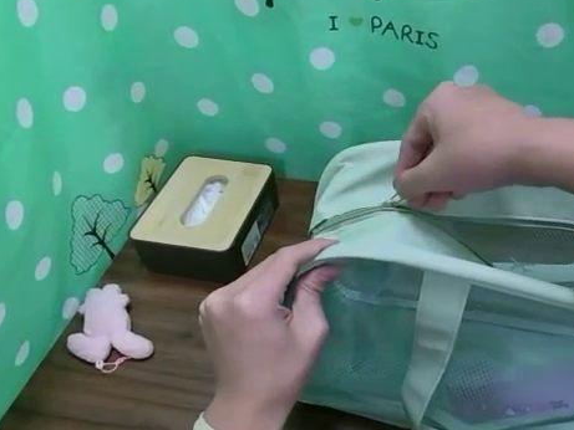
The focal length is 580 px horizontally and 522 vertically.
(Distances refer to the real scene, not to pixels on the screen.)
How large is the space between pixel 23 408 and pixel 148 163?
1.102ft

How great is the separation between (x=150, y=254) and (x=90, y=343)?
0.122 meters

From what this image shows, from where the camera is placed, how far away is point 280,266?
1.138ft

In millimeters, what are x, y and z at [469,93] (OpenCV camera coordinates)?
(104, -78, 324)

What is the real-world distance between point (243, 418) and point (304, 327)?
68 mm

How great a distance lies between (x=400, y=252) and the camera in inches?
13.39

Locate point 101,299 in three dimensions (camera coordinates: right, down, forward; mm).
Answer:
(-190, 99, 637)

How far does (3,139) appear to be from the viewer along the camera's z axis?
0.488 metres

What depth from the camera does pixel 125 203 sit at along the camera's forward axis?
73.3 centimetres

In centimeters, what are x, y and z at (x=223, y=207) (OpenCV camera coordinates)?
(-6.9, -0.8, 66.7)

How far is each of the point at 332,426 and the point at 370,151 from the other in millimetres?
285

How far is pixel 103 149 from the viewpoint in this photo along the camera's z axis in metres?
0.671

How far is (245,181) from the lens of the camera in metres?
0.695

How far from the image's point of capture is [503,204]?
40.2cm

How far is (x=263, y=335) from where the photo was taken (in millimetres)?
331

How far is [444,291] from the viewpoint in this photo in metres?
0.334
